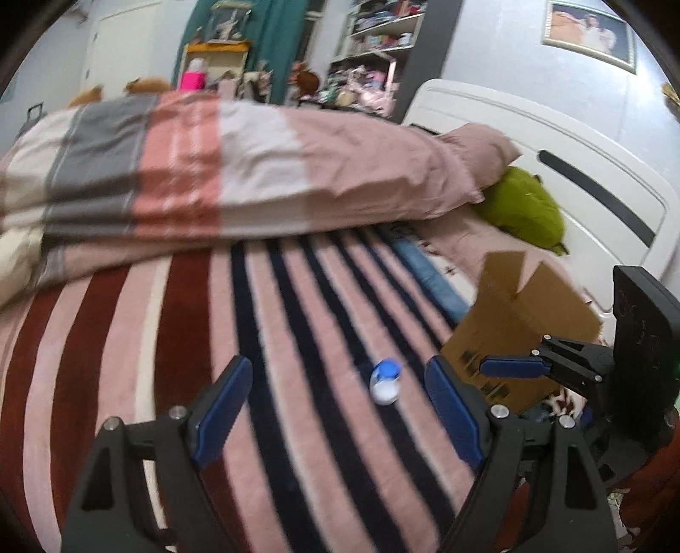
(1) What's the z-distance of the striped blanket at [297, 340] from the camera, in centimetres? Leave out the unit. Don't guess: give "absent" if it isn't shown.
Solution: 32.5
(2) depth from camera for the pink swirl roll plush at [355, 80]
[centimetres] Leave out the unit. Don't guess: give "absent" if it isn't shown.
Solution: absent
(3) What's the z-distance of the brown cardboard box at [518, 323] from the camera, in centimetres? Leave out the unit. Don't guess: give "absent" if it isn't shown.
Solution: 22.3
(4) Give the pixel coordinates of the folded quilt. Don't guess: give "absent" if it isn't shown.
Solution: [254, 169]
